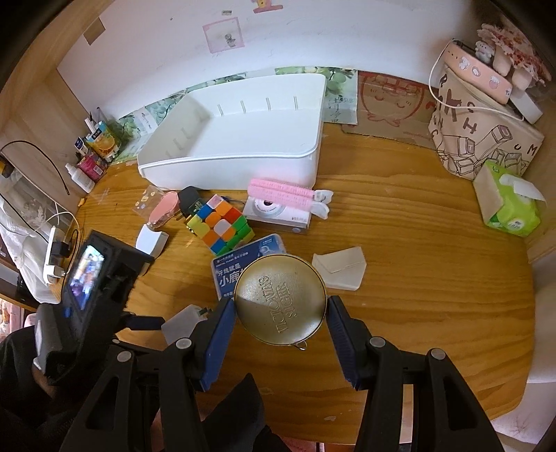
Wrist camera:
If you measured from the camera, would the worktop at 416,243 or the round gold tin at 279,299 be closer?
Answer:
The round gold tin is closer to the camera.
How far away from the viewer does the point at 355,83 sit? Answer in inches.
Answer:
Around 11.9 inches.
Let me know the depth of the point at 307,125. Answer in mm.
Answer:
Roughly 366 millimeters.
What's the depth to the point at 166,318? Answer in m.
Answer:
Around 0.263 meters.
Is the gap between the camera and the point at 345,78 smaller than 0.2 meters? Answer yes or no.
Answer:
no
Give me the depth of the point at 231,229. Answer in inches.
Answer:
Its depth is about 9.4 inches.
